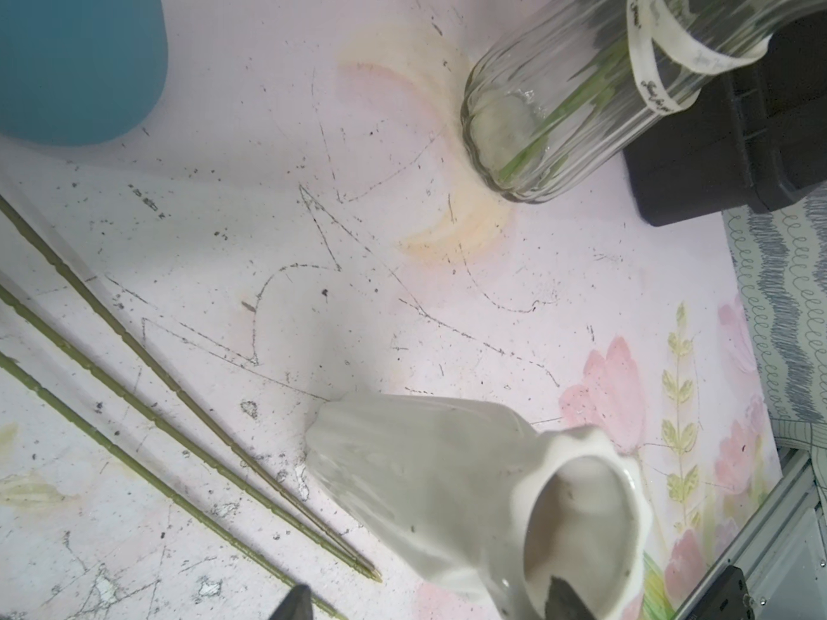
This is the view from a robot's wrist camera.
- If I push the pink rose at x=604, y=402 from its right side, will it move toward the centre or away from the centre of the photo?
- Toward the centre
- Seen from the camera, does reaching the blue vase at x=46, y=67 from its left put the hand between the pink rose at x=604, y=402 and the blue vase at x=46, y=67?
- No
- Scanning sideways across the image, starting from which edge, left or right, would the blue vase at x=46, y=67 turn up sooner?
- Left
